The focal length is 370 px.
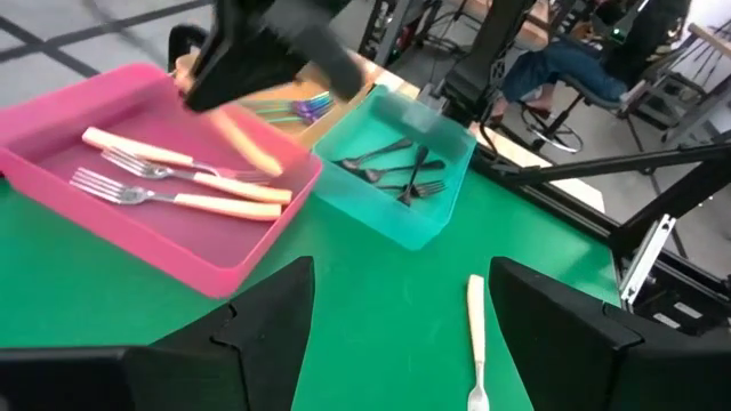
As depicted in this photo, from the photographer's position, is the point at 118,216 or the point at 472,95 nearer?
the point at 118,216

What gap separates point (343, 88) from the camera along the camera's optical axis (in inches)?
7.90

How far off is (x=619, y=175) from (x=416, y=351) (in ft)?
10.840

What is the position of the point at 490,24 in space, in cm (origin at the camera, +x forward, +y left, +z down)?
(52.1, -17.2, -26.2)

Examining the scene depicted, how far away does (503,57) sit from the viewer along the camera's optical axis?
1.797 feet

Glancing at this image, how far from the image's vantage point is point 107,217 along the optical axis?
1.015ft

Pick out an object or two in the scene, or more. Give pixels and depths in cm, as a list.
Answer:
- seated person [571, 57]: 191.1 cm

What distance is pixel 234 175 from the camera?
446 millimetres

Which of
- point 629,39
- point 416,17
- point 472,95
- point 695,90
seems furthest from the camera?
point 695,90

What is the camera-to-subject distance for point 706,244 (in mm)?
2664

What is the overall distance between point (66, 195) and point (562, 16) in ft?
7.562

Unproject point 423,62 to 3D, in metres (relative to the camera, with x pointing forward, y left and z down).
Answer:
(2.496, -0.364, -0.994)

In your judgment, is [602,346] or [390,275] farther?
[390,275]

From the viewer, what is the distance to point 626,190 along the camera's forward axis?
2.847 m

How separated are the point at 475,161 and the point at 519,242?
0.165m

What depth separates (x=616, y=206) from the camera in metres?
2.609

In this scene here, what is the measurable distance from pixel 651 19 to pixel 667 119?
2.677m

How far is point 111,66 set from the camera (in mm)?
1744
